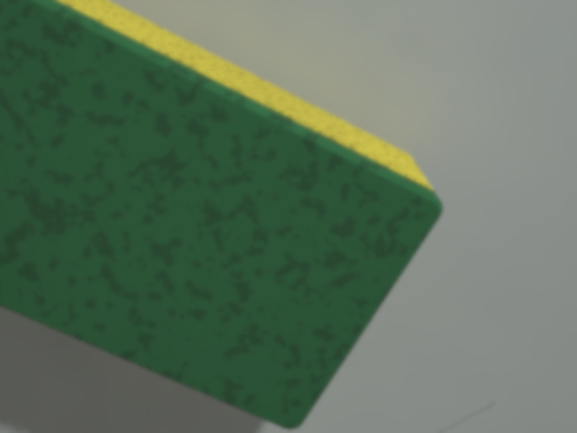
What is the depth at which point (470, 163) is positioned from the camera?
157mm

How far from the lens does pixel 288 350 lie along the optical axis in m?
0.139

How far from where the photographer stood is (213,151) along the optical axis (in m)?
0.122

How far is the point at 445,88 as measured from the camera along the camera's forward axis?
14.9cm

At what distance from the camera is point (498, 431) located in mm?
188

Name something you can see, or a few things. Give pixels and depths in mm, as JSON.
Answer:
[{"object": "sponge", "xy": [153, 198], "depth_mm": 125}]

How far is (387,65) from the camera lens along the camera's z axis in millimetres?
147
